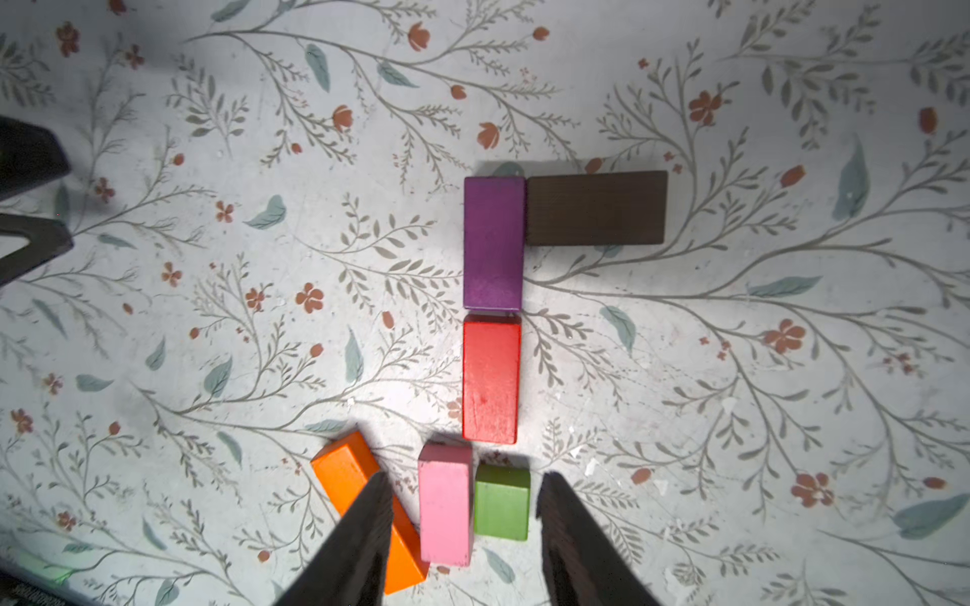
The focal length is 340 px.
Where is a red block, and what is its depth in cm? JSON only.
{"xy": [493, 335], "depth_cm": 16.7}
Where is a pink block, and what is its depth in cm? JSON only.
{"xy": [442, 461], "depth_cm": 18.3}
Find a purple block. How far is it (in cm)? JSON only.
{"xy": [493, 194], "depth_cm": 15.7}
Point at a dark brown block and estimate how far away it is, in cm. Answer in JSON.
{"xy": [581, 209], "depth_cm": 15.2}
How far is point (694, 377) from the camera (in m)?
0.169
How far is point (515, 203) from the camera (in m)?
0.156
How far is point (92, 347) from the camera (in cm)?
22.7
